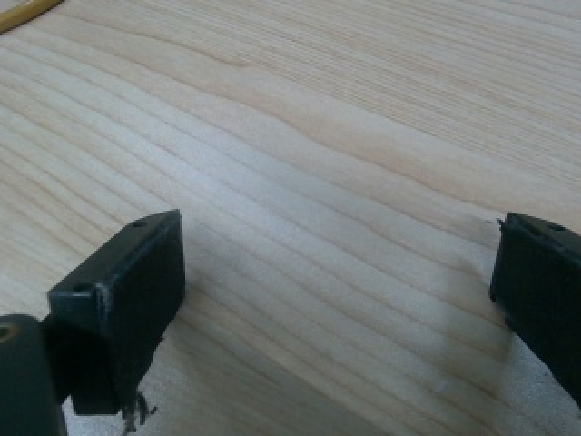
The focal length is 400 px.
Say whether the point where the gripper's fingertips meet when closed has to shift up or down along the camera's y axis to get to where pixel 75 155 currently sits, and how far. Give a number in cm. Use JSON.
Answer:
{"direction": "up", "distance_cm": 2.9}

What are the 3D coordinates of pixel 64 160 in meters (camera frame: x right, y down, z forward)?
(-0.079, -0.020, 0.140)

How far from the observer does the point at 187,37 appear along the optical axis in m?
0.20

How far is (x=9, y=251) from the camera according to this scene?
0.381ft

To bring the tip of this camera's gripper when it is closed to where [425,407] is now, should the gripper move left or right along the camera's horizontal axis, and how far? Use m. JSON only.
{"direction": "right", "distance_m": 0.035}

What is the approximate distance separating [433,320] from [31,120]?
0.553ft

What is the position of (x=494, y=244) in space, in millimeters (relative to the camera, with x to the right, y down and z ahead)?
(95, 12, 181)

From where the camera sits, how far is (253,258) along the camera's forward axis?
14.4 cm

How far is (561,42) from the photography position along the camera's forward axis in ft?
0.87

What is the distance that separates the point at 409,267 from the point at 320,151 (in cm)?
6.6

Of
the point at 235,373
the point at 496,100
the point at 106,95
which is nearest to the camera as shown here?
the point at 235,373

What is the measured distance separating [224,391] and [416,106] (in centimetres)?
17.5

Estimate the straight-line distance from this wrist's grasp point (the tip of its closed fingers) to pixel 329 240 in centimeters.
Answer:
4.7

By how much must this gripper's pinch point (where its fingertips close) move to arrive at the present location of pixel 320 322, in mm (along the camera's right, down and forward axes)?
(-1, 30, 25)

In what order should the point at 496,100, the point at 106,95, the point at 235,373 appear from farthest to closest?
the point at 496,100, the point at 106,95, the point at 235,373

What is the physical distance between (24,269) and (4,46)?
0.350 feet

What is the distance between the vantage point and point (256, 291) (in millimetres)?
136

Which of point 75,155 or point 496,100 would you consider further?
point 496,100

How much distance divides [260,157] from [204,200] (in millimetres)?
34

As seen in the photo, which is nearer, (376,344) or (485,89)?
(376,344)

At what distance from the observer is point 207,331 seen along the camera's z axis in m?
0.12

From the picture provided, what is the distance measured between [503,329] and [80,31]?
0.740ft

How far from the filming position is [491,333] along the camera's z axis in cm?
15.6

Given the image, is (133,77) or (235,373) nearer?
(235,373)

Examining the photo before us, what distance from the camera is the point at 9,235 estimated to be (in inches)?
4.69

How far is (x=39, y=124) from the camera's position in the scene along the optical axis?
5.72 inches

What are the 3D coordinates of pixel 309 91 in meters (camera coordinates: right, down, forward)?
(0.010, -0.065, 0.202)
